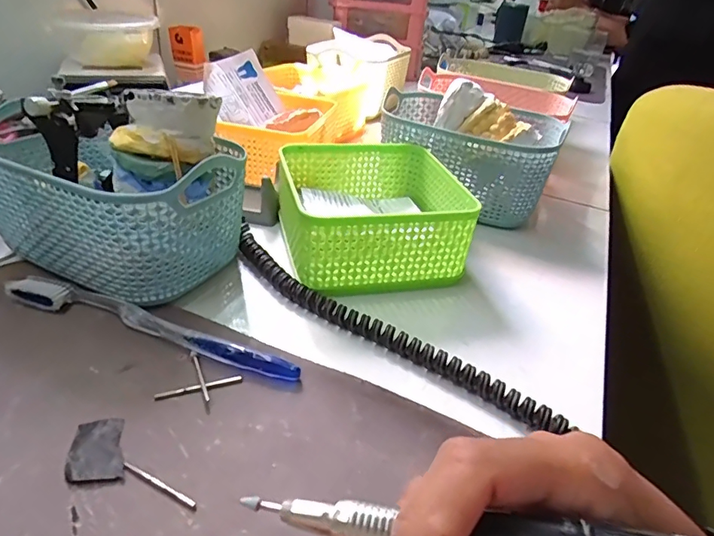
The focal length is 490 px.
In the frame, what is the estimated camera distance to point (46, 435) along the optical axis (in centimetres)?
22.8

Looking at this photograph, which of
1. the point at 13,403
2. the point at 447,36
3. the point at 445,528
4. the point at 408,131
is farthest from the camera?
the point at 447,36

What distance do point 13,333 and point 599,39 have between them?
1373 mm

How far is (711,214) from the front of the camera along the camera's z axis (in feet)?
1.596

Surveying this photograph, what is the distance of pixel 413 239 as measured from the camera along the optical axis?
13.10 inches

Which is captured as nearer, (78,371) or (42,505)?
(42,505)

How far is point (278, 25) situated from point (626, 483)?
94.9cm

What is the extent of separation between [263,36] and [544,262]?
28.13 inches

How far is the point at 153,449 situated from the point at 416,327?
6.80 inches

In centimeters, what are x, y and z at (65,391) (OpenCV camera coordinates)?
(-15.0, 6.3, 25.1)

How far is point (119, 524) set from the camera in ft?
0.651

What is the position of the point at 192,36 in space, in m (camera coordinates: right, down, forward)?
(-0.212, -0.298, 0.628)

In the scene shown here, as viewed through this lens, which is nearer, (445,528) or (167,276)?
(445,528)

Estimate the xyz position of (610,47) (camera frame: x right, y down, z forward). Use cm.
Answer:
(77.5, -67.6, 149.1)

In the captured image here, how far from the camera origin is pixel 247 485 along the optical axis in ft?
0.712

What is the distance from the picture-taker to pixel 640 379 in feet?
1.802

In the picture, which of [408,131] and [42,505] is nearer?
[42,505]

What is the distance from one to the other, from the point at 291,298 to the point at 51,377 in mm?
143

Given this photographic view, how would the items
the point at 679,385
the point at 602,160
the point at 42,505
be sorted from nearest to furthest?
the point at 42,505, the point at 679,385, the point at 602,160

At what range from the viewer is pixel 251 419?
0.246 m

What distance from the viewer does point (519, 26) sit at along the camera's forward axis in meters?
1.478

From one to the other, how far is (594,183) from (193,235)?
18.66 inches

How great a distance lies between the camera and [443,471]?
130mm
